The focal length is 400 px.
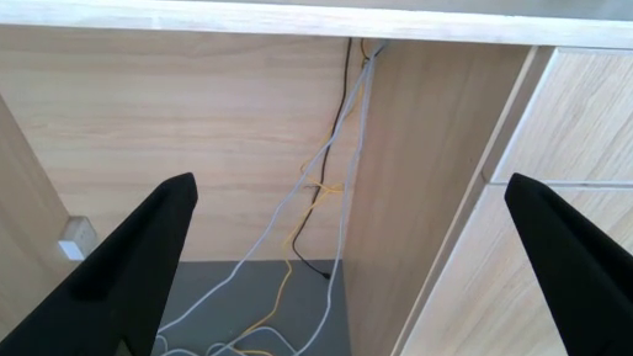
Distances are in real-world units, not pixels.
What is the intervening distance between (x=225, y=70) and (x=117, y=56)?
0.205 meters

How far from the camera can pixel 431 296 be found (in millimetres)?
506

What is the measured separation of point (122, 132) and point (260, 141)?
1.004 feet

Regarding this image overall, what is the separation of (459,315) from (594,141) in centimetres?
30.4

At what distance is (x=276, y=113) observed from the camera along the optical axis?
0.897 m

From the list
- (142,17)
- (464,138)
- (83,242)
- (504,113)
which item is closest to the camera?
(142,17)

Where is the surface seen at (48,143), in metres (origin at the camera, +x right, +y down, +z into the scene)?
(-0.607, -0.077, 0.930)

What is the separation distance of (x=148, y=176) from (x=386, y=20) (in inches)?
35.59

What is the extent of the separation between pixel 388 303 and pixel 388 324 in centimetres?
3.7

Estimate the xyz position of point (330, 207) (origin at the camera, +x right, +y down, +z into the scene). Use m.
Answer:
(0.037, 0.083, 1.092)

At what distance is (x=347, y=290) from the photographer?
112.7cm

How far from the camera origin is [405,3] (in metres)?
0.248

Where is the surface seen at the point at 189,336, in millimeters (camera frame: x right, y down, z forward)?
(-347, 434, 1082)

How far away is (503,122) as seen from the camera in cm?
33.9

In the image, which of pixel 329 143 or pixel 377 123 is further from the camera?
pixel 329 143

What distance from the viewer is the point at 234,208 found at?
1.100m

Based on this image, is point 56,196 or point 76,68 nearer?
point 76,68

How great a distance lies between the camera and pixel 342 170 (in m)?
0.999

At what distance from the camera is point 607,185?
1.262 ft

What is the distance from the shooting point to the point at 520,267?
474 mm

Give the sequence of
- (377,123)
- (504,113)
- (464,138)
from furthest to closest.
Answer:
(377,123) > (464,138) > (504,113)

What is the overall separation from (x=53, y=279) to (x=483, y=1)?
1.127 metres

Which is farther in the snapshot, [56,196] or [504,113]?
[56,196]
